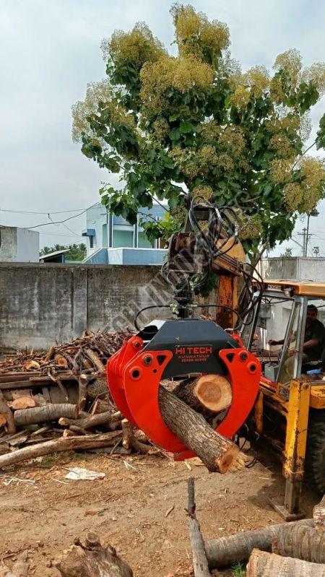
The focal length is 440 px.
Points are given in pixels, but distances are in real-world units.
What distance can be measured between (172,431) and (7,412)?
11.1ft

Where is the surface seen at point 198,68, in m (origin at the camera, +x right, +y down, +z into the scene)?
(0.69, -4.19, 8.37)

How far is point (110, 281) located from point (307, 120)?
5565 mm

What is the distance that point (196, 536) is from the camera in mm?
3451

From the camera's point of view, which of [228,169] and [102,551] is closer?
[102,551]

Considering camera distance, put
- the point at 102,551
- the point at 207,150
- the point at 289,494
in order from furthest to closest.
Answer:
the point at 207,150 > the point at 289,494 > the point at 102,551

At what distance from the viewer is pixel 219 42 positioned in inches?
356

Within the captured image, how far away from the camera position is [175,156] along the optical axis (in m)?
8.61

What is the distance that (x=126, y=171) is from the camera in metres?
9.12

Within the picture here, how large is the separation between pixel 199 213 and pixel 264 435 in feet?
8.33

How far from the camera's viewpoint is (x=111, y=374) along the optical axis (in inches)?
139

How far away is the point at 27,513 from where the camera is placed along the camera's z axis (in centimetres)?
441

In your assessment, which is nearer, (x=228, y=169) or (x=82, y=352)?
(x=82, y=352)

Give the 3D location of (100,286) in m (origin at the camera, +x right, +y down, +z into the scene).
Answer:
(-1.47, -0.05, 10.39)

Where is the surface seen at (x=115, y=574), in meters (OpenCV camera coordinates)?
(-0.32, 1.92, 2.96)

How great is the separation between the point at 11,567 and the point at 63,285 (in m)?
7.08

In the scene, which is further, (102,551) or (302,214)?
(302,214)

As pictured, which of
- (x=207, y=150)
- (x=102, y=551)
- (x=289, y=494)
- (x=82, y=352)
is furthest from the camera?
(x=207, y=150)

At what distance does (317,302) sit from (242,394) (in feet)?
5.68

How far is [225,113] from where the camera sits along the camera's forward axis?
9.22 meters

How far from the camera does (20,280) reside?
986 cm

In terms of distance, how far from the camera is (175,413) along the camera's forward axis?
11.2 feet

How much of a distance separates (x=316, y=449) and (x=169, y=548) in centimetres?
167
